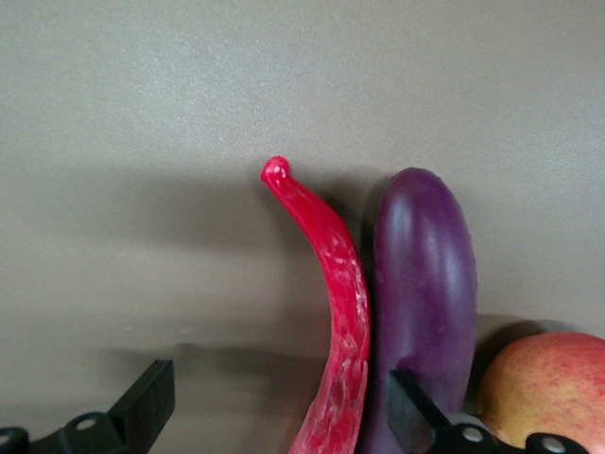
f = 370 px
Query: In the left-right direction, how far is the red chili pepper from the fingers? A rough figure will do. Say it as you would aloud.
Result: right by two centimetres
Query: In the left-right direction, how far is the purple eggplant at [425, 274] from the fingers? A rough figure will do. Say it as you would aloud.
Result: right by five centimetres
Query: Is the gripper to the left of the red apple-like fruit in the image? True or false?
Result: true
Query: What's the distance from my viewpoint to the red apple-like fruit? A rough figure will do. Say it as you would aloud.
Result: fourteen centimetres
